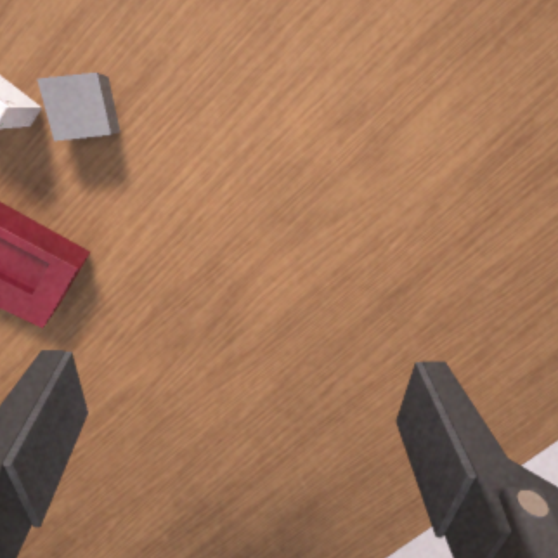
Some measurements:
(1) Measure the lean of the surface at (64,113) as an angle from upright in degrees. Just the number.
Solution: 90
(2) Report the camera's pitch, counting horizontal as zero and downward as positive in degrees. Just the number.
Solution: 66
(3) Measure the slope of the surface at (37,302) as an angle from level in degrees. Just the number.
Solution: 2
